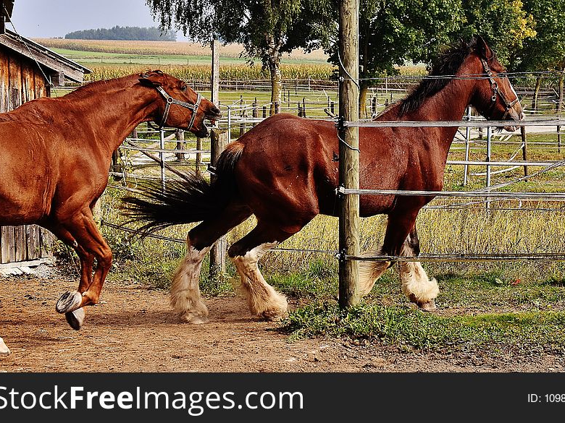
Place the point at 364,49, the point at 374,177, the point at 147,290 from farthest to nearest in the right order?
the point at 364,49
the point at 147,290
the point at 374,177

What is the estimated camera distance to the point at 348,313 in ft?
19.3

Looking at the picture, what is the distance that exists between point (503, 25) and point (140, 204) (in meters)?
34.8

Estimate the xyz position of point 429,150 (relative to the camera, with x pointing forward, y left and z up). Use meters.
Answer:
(6.42, -1.32, 0.55)

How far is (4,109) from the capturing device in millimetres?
8115

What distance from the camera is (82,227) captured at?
560cm

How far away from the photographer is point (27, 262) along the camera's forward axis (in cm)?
850

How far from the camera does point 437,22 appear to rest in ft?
117

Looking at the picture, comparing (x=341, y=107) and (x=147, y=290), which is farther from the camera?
(x=147, y=290)

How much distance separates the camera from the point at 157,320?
6480 millimetres

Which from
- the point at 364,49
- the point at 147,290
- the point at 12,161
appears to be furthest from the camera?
the point at 364,49

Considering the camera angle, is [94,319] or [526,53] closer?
[94,319]

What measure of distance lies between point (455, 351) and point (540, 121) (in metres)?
2.05

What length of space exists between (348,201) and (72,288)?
3572 millimetres

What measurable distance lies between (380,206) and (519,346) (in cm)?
174

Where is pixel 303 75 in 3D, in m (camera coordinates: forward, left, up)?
(55.57, -1.65, 10.48)

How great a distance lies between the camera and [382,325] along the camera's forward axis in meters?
5.61

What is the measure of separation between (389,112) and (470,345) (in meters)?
2.41

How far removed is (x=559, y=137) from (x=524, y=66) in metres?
18.5

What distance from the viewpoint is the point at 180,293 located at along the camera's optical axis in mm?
6319

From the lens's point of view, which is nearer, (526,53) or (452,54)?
(452,54)

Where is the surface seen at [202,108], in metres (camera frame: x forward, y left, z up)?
(6.30, 0.70, 0.90)
